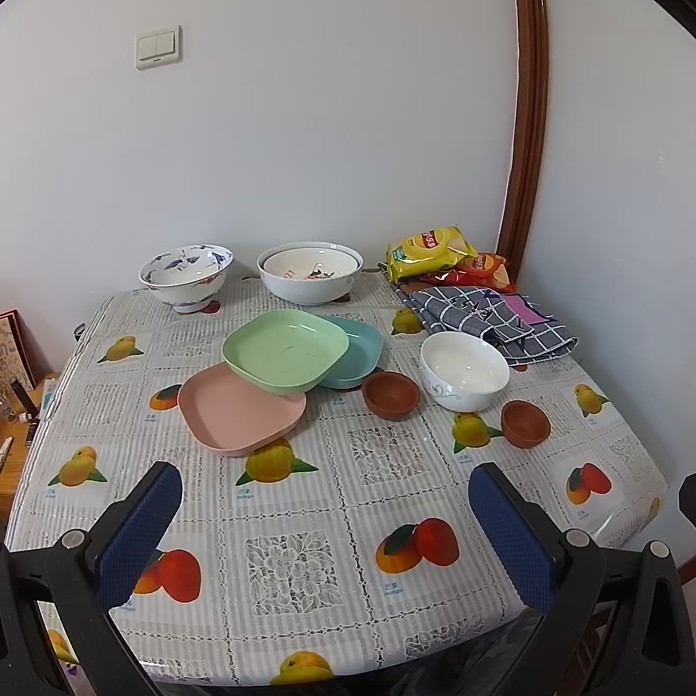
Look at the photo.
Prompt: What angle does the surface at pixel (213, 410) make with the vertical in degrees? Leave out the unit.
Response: 85

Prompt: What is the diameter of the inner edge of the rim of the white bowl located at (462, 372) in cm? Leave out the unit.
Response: 11.4

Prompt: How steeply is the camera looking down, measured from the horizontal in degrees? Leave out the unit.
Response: 37

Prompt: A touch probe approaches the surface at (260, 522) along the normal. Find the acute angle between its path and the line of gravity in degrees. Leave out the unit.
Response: 0

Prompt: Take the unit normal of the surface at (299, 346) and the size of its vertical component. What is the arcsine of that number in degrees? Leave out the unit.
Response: 74

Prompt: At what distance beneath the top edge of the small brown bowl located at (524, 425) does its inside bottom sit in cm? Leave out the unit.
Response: 2.1

